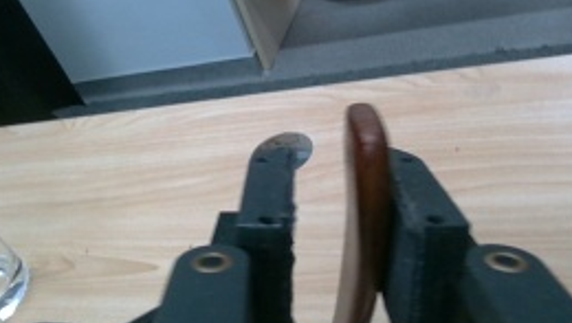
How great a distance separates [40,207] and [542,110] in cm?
39.5

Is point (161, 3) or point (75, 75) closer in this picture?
point (161, 3)

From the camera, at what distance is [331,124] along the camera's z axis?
370 millimetres

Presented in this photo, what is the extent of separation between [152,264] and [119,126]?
198 mm

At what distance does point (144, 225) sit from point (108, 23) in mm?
1500

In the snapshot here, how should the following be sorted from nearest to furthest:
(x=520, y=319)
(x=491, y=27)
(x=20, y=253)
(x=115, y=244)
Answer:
(x=520, y=319) → (x=115, y=244) → (x=20, y=253) → (x=491, y=27)

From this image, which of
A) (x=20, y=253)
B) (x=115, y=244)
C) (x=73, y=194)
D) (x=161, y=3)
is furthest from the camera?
(x=161, y=3)

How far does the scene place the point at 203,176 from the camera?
37.0 centimetres

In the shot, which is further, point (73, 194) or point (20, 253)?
point (73, 194)

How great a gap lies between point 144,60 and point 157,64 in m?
0.049

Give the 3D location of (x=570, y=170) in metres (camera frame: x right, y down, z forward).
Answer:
(0.163, 0.005, 0.270)

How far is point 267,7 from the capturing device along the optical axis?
1684 millimetres

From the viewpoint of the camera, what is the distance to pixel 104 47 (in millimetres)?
1726

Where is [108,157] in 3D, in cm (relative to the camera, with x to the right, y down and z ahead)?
(-16.0, -0.4, 43.3)

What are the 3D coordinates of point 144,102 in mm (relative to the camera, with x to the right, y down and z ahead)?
(-524, -220, 1772)

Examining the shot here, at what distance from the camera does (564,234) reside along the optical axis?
243 millimetres

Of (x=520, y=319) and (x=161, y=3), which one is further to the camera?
(x=161, y=3)

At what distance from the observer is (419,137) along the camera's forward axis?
12.94 inches

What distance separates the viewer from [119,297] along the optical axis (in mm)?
304

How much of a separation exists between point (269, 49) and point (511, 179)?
1474 millimetres

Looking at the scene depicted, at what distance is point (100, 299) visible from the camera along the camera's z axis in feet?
1.012

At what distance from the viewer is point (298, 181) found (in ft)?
1.092

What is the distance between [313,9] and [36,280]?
1.720 meters
